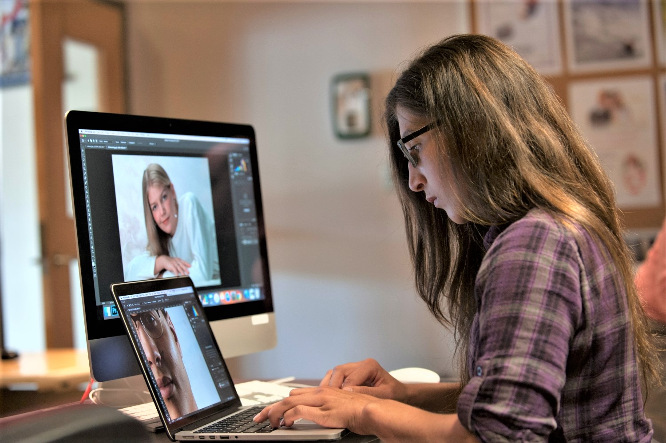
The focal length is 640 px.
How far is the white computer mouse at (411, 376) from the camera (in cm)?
125.0
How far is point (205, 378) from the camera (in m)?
0.959
